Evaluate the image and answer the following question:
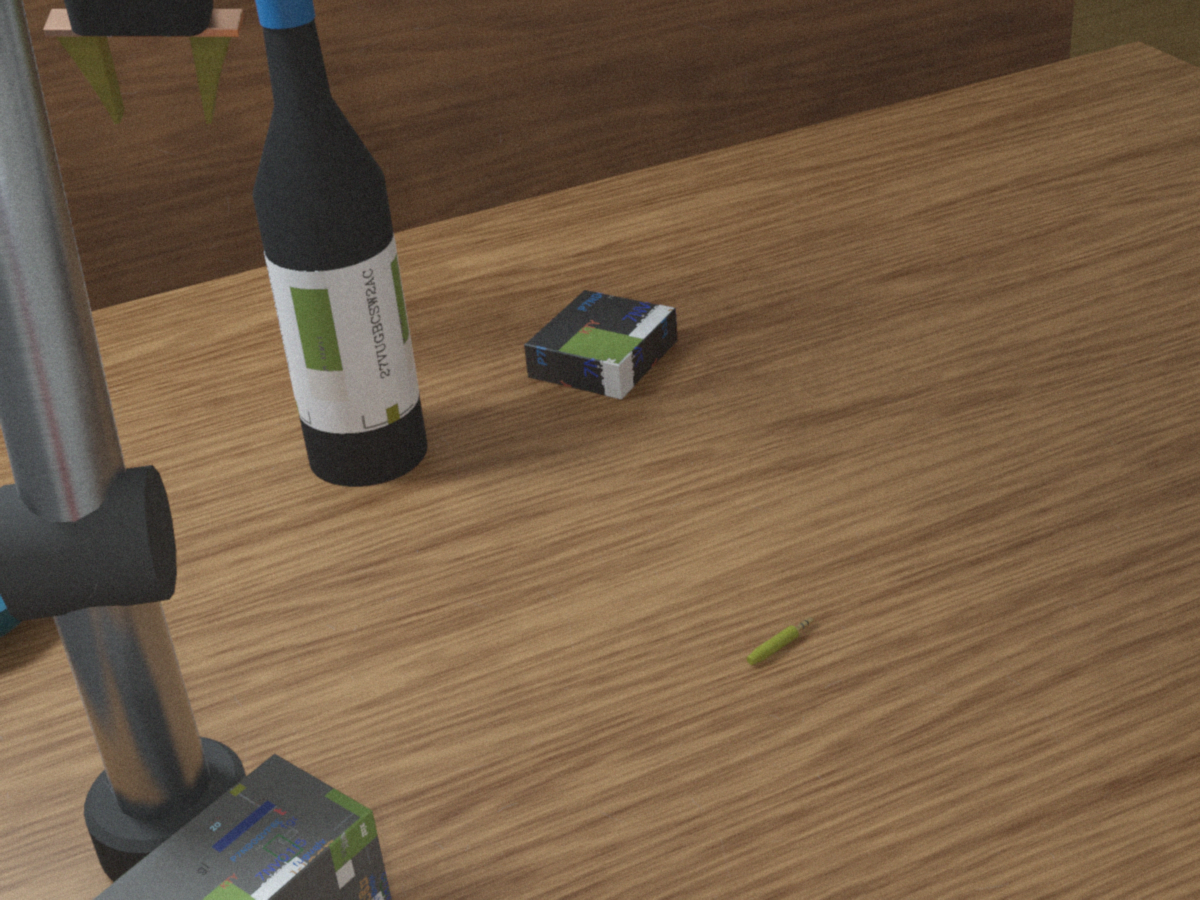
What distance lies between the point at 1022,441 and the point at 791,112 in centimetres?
62.7

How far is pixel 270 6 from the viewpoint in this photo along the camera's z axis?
2.856ft

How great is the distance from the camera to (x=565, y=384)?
1.094 m

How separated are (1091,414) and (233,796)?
0.587m

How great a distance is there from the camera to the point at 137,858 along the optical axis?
2.415 ft

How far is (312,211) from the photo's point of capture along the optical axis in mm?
912

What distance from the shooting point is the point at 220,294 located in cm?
124.3

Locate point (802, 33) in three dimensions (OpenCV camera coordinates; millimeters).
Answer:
(185, -381, 1504)

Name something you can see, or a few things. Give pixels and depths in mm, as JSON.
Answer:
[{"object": "plug", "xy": [777, 642], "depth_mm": 856}, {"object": "bottle", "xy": [333, 269], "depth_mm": 932}]

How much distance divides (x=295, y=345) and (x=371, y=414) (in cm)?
6.1

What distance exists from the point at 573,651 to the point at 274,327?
1.435 ft

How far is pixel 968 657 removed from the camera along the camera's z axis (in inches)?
33.27

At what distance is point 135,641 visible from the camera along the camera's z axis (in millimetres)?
693

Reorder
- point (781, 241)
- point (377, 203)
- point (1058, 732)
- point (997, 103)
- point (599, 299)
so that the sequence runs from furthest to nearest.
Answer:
point (997, 103)
point (781, 241)
point (599, 299)
point (377, 203)
point (1058, 732)

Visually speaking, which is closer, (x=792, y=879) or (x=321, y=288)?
(x=792, y=879)

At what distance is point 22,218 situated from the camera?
61.7 centimetres

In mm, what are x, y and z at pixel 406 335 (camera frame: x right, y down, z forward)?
(-117, -69, 991)

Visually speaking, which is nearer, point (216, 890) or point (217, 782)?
point (216, 890)
